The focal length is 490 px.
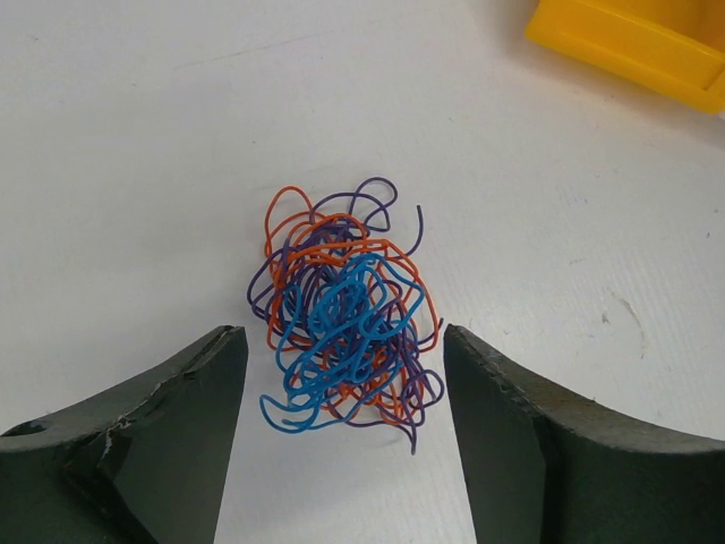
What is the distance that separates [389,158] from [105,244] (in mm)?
169

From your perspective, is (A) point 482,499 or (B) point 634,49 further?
(B) point 634,49

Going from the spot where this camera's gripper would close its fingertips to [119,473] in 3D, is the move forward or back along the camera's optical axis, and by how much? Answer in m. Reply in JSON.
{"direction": "back", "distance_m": 0.081}

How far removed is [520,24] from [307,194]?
0.18 metres

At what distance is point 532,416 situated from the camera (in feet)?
0.26

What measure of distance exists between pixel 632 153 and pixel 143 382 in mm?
311

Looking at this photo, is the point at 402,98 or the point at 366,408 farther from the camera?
the point at 402,98

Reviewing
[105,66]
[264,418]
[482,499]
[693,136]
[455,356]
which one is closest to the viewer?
[482,499]

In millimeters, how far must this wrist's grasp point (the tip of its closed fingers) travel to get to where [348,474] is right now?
139

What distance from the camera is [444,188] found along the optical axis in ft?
0.95

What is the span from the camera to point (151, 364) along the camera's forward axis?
259 millimetres

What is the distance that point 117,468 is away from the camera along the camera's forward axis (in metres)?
0.07

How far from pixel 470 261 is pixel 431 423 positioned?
0.09 metres

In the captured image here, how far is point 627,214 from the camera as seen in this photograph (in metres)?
0.30

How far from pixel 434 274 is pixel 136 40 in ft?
0.75

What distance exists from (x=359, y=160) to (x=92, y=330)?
0.581 ft

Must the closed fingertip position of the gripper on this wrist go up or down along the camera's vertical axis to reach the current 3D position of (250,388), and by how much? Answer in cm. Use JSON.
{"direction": "down", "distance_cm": 4.2}

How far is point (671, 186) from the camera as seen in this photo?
0.995ft

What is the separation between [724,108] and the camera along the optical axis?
0.989ft

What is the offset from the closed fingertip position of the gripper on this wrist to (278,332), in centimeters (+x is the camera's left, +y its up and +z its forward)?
(3.6, -1.0, 9.8)

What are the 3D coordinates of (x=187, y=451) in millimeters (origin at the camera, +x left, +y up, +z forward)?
(35, -36, 96)

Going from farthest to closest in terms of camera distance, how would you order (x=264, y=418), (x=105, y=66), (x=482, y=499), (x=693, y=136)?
(x=693, y=136), (x=105, y=66), (x=264, y=418), (x=482, y=499)

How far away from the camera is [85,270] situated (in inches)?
10.44

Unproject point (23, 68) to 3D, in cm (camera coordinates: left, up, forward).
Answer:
(20.3, 12.1, 28.2)

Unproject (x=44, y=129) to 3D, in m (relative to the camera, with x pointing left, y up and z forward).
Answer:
(0.186, 0.083, 0.277)

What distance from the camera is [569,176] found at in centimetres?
29.9
